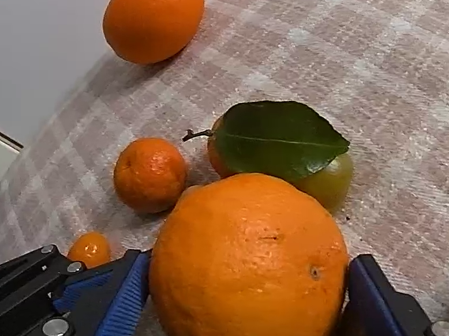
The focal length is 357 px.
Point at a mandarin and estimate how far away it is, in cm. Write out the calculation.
Pixel: (150, 175)
Opposite edges: (128, 206), (173, 143)
Apparent size = √((173 - 128)² + (206 - 143)²) = 77 px
Real size ≈ 4.0 cm
Depth = focal length · real size / apparent size = 357 · 4.0 / 77 = 18.5 cm
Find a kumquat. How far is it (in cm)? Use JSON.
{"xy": [90, 250], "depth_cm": 17.6}
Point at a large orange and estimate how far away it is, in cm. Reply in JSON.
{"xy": [249, 270], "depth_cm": 9.3}
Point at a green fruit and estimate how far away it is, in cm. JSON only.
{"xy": [332, 178], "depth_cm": 13.7}
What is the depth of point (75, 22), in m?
0.275
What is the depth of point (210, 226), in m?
0.101
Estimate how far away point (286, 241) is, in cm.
9.9
